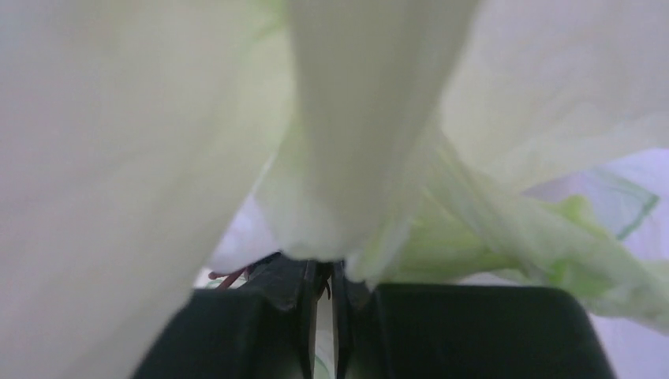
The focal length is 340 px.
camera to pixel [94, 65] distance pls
0.218m
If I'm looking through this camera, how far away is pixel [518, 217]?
0.127m
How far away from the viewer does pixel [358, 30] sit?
0.155m
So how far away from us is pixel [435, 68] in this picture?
0.151m
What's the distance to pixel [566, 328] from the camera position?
0.031m
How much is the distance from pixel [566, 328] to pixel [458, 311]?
0.010m
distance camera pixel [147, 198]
0.213m
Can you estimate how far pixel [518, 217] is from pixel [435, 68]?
0.072m
